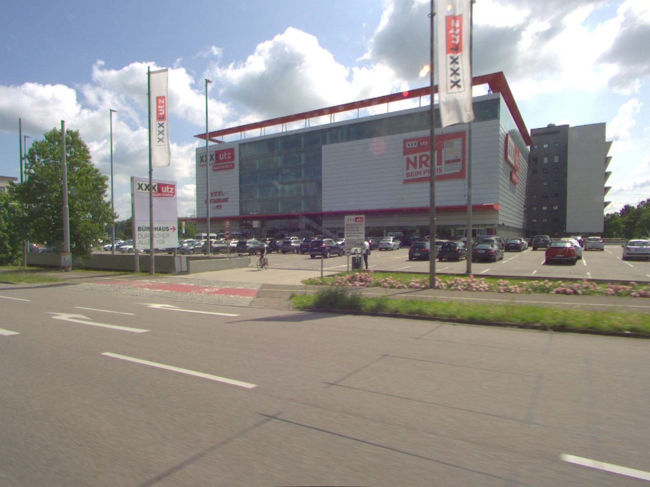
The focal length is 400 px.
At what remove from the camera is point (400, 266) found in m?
27.1

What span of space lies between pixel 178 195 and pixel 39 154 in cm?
1169

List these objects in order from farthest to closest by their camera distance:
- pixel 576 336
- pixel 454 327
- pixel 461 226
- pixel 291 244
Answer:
pixel 461 226 > pixel 291 244 > pixel 454 327 > pixel 576 336

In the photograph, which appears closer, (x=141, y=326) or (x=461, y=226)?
(x=141, y=326)

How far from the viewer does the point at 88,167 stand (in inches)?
1196

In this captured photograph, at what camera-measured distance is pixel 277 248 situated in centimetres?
4720

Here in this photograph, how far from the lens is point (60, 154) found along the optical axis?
28330 millimetres

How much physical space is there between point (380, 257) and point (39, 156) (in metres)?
28.4

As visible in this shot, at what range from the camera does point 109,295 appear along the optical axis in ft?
50.1

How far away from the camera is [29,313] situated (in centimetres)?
1038

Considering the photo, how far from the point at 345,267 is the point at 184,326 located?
1869cm

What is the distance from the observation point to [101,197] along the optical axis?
98.1 ft

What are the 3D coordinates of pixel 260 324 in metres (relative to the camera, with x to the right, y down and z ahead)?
(-1.43, 1.73, 8.81)

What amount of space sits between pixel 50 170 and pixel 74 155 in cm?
201

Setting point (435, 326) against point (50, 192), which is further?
point (50, 192)

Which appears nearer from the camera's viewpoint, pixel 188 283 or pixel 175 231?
pixel 188 283

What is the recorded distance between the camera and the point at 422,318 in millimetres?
9205

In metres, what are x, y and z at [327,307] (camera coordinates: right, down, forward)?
(0.06, 1.64, 10.62)

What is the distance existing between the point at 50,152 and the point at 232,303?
78.6 ft

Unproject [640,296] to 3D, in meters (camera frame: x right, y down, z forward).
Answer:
(8.76, 1.41, 11.15)

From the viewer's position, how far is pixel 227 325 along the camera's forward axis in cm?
867

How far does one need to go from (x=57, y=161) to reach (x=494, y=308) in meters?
31.6

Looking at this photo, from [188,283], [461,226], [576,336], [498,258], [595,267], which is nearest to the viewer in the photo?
[576,336]
